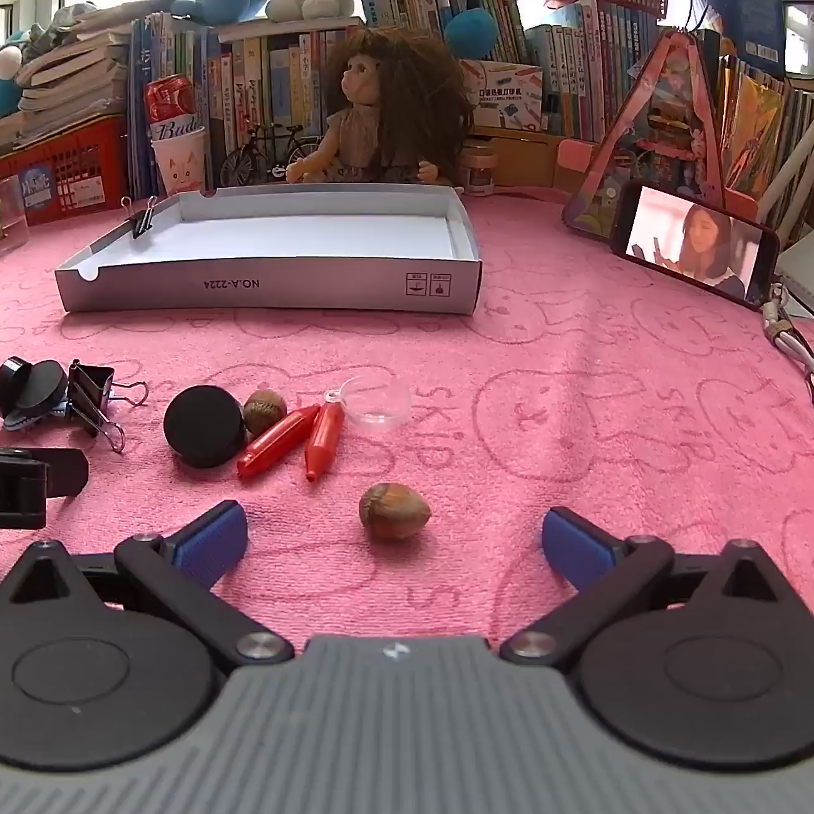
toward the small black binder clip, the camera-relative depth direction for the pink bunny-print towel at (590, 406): farther
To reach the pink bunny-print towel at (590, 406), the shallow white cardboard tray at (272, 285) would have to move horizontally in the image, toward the right.
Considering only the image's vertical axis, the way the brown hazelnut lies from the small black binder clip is down.
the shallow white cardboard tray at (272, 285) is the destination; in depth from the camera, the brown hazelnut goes farther
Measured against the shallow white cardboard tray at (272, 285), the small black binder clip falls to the left in the image.
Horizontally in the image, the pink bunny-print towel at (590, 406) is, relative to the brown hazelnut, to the right.
